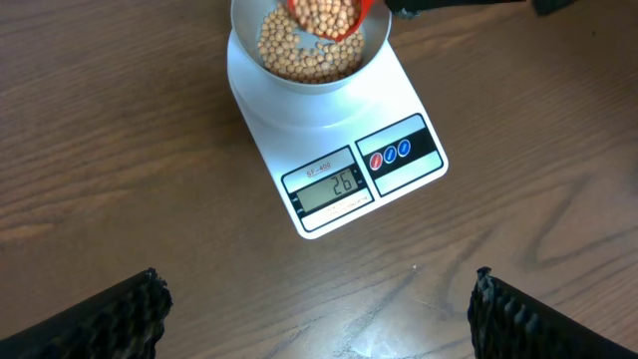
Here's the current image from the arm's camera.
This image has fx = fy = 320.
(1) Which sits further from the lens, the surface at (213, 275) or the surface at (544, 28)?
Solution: The surface at (544, 28)
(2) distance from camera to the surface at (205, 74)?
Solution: 317mm
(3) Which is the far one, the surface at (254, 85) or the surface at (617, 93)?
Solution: The surface at (617, 93)
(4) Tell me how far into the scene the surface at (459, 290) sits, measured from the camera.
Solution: 298mm
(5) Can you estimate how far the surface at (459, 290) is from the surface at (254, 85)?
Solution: 261mm
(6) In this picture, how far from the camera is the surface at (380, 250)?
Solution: 300mm
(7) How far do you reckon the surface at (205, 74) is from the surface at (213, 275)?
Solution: 193mm
